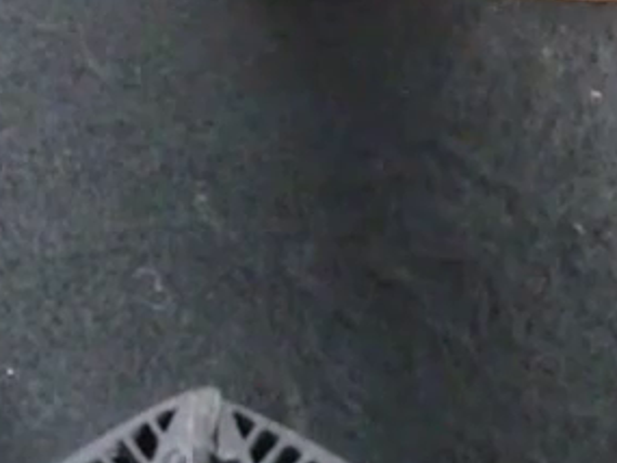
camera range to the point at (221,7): 23 centimetres
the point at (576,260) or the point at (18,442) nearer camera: the point at (18,442)
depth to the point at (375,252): 20 centimetres
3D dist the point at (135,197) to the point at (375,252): 5 centimetres
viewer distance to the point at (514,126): 22 centimetres
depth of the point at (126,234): 20 centimetres
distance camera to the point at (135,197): 20 centimetres
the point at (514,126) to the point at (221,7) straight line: 7 centimetres
